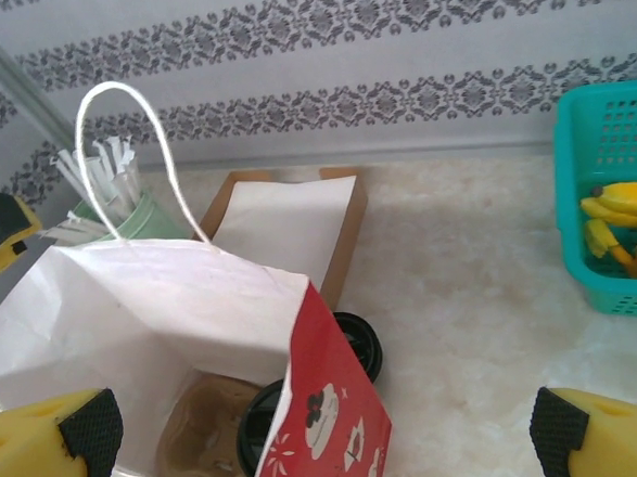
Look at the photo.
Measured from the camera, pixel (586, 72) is 51 centimeters away.
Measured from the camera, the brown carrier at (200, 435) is 44 centimeters away.
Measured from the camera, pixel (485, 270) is 48 centimeters away.
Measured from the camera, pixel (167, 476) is 40 centimeters away.
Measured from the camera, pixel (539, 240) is 49 centimeters away.
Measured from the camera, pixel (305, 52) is 59 centimeters away.
